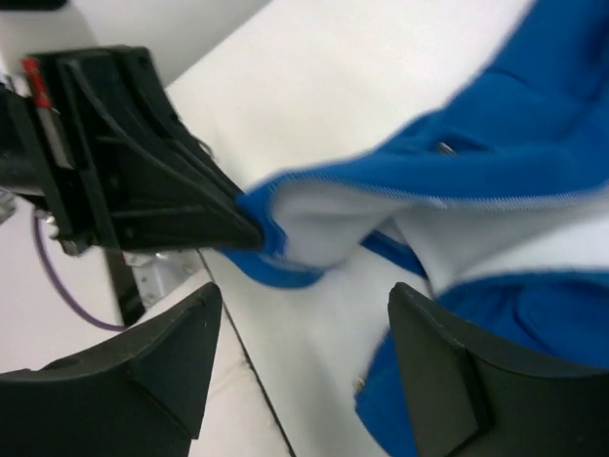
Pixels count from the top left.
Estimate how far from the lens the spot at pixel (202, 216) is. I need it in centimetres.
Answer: 21.0 centimetres
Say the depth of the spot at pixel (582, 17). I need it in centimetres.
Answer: 36.3 centimetres
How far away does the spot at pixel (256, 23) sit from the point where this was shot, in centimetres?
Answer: 62.9 centimetres
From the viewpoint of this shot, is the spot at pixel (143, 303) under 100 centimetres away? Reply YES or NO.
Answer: YES
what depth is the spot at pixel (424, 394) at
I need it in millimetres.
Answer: 103 millimetres
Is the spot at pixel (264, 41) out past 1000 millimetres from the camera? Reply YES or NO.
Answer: NO
